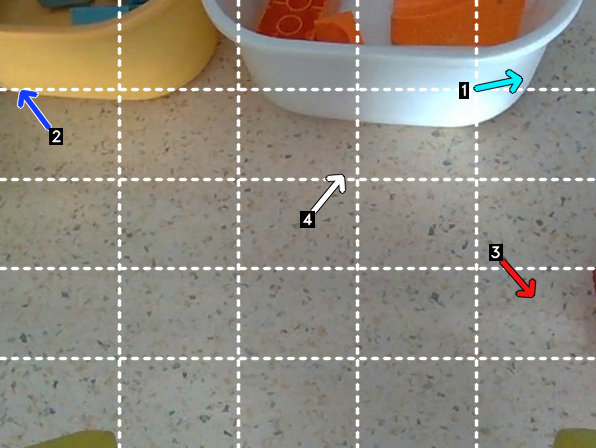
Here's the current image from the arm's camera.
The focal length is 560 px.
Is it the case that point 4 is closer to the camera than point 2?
Yes.
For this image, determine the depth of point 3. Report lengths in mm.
Point 3 has a depth from the camera of 232 millimeters.
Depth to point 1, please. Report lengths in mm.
In this image, the depth of point 1 is roughly 237 millimeters.
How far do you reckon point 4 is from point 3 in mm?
The distance of point 4 from point 3 is about 102 millimeters.
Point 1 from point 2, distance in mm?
From point 1 to point 2 it is 259 millimeters.
